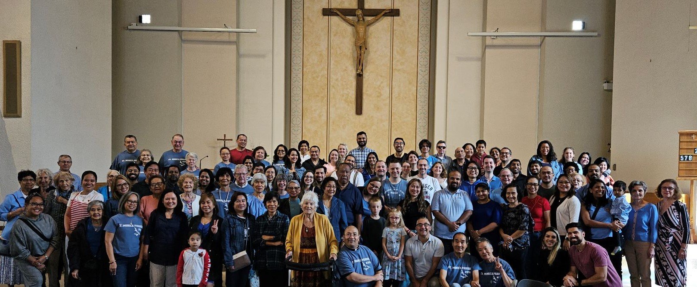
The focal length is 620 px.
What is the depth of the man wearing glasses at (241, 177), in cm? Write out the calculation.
Opposite edges: (242, 164), (242, 192)
True span ~ 27.0 cm
Apparent span = 192 - 164 = 28 px
Distance = focal length * true span / apparent span = 620 * 27.0 / 28 = 597.9 cm
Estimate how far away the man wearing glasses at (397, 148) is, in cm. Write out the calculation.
Opposite edges: (399, 137), (388, 163)
True span ~ 35.3 cm
Apparent span = sqrt((399 - 388)**2 + (163 - 137)**2) = 28 px
Distance = focal length * true span / apparent span = 620 * 35.3 / 28 = 781.6 cm
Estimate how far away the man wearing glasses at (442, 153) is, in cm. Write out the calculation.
Opposite edges: (438, 141), (447, 167)
True span ~ 35.1 cm
Apparent span = sqrt((447 - 438)**2 + (167 - 141)**2) = 28 px
Distance = focal length * true span / apparent span = 620 * 35.1 / 28 = 777.2 cm
